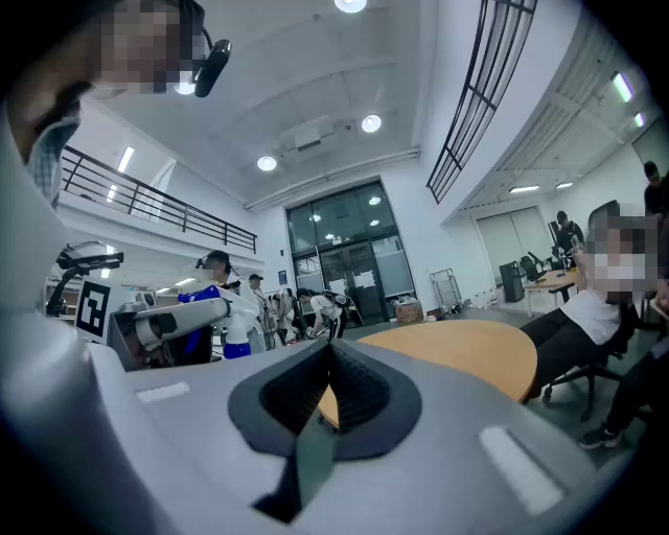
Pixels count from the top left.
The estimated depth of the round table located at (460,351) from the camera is 0.4 metres.
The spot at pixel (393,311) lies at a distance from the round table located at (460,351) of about 3.2 metres.
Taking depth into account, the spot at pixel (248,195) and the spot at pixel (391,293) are 4.7 metres apart.
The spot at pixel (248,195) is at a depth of 4.0 metres.
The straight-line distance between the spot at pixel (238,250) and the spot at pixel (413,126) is 5.1 metres.
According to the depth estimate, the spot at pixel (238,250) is 3.6 metres from the camera.
